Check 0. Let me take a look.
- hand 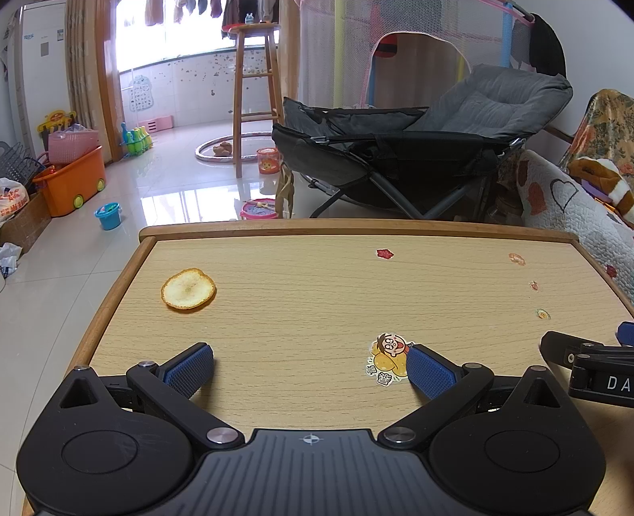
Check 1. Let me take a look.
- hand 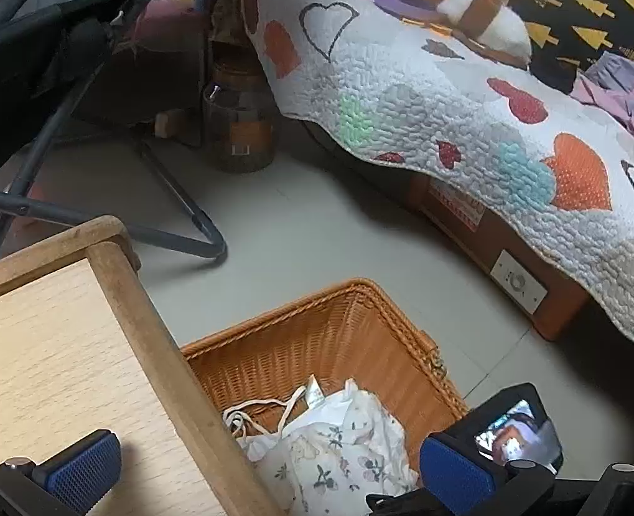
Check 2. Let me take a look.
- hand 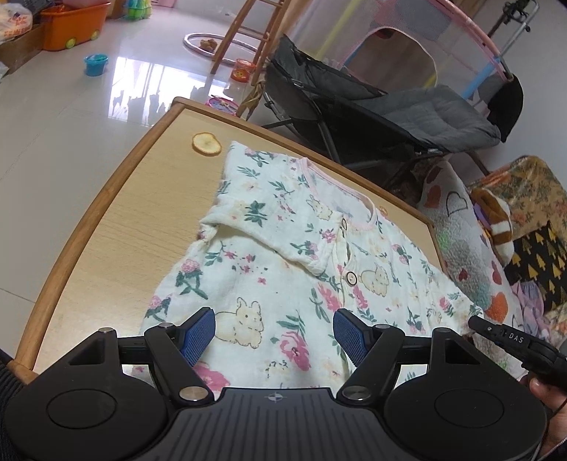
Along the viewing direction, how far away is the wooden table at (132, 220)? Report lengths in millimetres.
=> approx. 205 mm
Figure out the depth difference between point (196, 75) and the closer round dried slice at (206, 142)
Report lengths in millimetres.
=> approx. 1158 mm
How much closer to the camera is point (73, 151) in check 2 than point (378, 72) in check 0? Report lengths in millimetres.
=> 1407 mm
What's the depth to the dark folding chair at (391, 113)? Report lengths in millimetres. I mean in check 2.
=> approx. 1024 mm
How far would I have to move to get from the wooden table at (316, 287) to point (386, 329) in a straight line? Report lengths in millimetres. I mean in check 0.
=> approx. 57 mm
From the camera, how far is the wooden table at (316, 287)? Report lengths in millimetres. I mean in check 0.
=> approx. 206 mm
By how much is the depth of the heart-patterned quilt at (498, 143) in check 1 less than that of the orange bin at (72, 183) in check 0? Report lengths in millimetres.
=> 774 mm
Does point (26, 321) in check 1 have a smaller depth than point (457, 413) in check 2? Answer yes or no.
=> no
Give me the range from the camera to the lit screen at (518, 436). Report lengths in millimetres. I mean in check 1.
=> approx. 259 mm
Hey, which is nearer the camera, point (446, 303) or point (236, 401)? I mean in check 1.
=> point (236, 401)
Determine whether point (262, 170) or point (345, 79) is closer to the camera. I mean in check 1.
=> point (345, 79)
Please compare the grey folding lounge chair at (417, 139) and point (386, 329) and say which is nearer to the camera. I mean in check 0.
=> point (386, 329)
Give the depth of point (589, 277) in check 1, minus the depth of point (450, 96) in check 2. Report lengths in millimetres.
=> -351 mm
